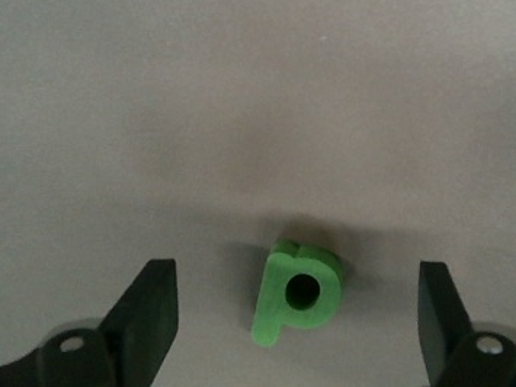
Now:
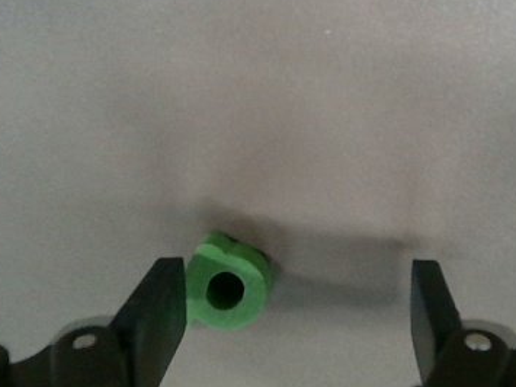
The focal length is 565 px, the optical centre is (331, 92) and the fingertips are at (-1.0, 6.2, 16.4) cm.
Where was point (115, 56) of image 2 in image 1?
[129, 67]
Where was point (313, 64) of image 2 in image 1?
[310, 68]
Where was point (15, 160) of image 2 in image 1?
[40, 168]
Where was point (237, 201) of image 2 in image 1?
[246, 199]
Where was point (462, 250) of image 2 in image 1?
[456, 238]
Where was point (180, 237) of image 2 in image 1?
[192, 236]
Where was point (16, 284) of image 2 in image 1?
[45, 284]
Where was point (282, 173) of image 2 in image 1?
[287, 171]
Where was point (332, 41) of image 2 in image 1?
[327, 46]
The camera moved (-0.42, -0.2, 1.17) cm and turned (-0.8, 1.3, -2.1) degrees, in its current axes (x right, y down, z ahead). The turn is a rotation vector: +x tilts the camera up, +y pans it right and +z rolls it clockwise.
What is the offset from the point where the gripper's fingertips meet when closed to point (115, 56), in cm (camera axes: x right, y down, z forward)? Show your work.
In image 1: (129, 67)
Lens distortion: small
With the camera's turn undone = (129, 67) rotated by (0.8, -1.3, 2.1) degrees = (115, 51)
Shift in y = 51 - 56 = -5 px, too small to triangulate
Depth by eye: about 15.1 cm
Right of the camera = (x - centre x) * depth / focal length = (115 - 331) * 15.1 / 565 = -5.8 cm
Down from the camera = (y - centre y) * depth / focal length = (56 - 92) * 15.1 / 565 = -1.0 cm
Offset = (right, down, depth) - fingertips = (-5.8, -1.0, 15.1) - (-1.0, 6.2, 16.4) = (-4.8, -7.2, -1.3) cm
Would the fingertips close on that exact spot? no
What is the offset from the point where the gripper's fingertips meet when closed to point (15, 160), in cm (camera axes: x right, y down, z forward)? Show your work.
In image 1: (40, 168)
Lens distortion: small, but the parallax is too slight for a reliable depth
Depth by eye: about 15.8 cm
Right of the camera = (x - centre x) * depth / focal length = (15 - 331) * 15.8 / 565 = -8.8 cm
Down from the camera = (y - centre y) * depth / focal length = (160 - 92) * 15.8 / 565 = 1.9 cm
Offset = (right, down, depth) - fingertips = (-8.8, 1.9, 15.8) - (-1.0, 6.2, 16.4) = (-7.8, -4.3, -0.6) cm
Would the fingertips close on that exact spot? no
